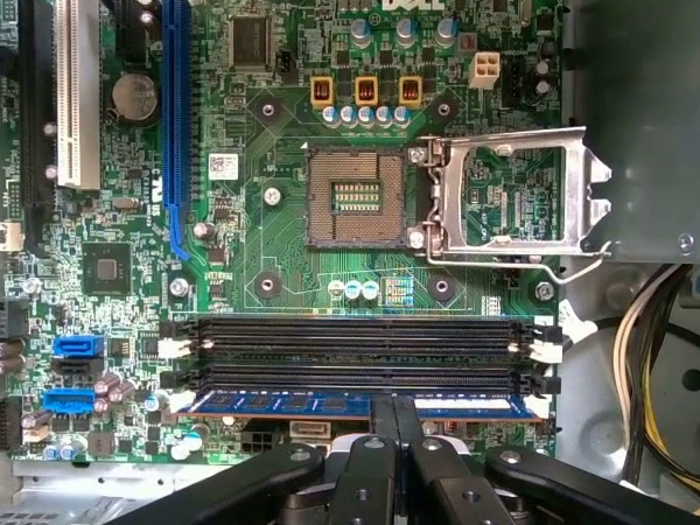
[request] Please tell me the depth of the motherboard at (x=279, y=277) as seen from the camera. Answer in a sentence.
[reply] The photo places the motherboard at (x=279, y=277) at a depth of 201 millimetres.
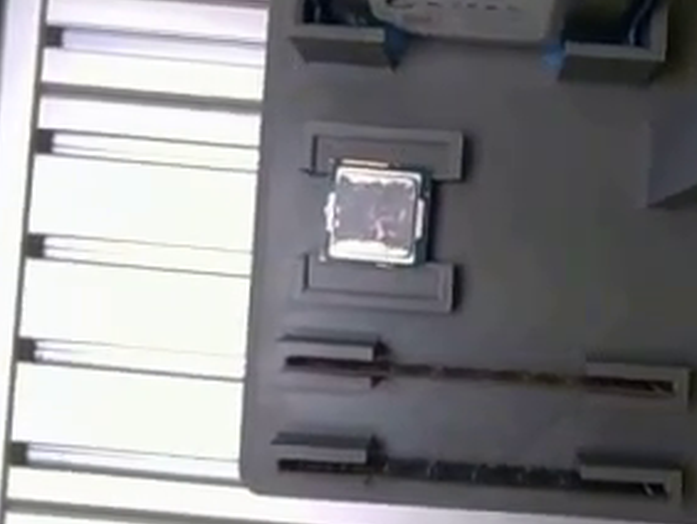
[request] Please tell me the depth of the surface at (x=587, y=263) as seen from the camera. Answer in a sentence.
[reply] The photo places the surface at (x=587, y=263) at a depth of 351 millimetres.
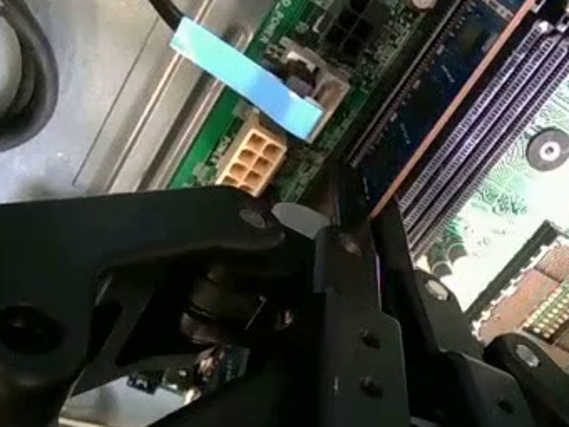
[request] Please tell me the depth of the ram at (x=435, y=87) as seen from the camera. Answer in a sentence.
[reply] The photo places the ram at (x=435, y=87) at a depth of 138 millimetres.
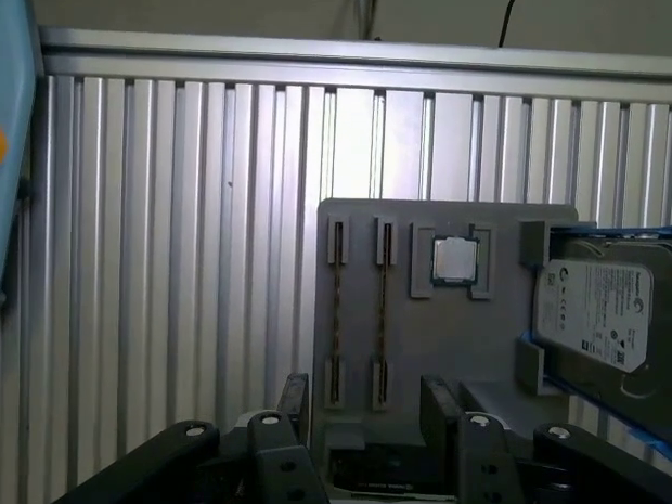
[request] Please tell me the depth of the chip at (x=453, y=259) as seen from the camera. Answer in a sentence.
[reply] The photo places the chip at (x=453, y=259) at a depth of 324 millimetres.
